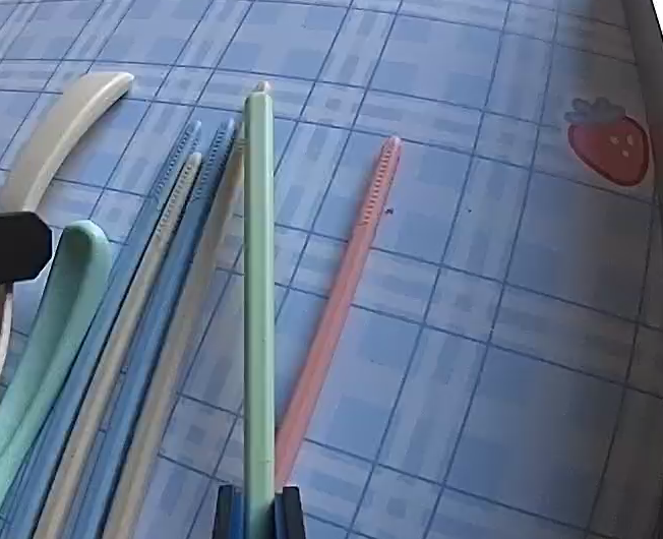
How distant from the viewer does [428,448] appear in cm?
13.6

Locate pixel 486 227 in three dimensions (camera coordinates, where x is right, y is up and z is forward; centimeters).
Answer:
(4.0, 1.1, 15.7)

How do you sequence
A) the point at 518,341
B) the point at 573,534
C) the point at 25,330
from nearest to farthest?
the point at 573,534 → the point at 518,341 → the point at 25,330

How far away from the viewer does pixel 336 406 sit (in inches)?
5.64

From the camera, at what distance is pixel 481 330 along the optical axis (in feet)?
0.478

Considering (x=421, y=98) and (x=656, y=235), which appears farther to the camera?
(x=421, y=98)

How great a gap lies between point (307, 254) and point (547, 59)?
0.097 m

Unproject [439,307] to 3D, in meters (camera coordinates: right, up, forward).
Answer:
(0.026, -0.009, 0.150)

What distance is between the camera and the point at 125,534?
134 mm

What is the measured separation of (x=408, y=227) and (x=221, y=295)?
0.051 meters

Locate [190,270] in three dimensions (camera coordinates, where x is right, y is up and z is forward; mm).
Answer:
(-37, 0, 160)

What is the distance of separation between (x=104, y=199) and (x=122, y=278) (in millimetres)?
31

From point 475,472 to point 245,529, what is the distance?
0.173ft

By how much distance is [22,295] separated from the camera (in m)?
0.171

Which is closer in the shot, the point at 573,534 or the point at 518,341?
the point at 573,534

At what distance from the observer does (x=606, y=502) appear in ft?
0.406

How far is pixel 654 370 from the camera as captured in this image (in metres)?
0.134

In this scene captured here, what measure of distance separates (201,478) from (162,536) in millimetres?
17

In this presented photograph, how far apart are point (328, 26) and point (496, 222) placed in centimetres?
8.8

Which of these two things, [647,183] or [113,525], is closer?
[113,525]

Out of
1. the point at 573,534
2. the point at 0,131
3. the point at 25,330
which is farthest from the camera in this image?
the point at 0,131

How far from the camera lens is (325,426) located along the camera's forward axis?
0.141 metres

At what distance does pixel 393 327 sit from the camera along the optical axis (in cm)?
14.9
